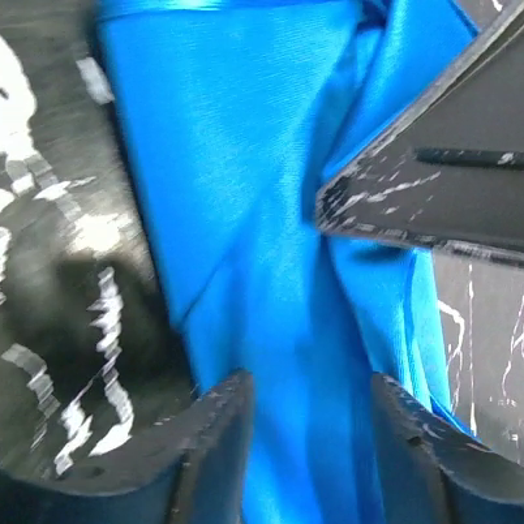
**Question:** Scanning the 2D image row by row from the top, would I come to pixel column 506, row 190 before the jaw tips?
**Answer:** Yes.

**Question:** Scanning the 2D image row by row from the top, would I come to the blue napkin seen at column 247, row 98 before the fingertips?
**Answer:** Yes.

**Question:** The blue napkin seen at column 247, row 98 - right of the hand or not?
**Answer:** No.

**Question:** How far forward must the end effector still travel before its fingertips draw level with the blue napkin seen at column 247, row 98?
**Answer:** 5.2 cm.

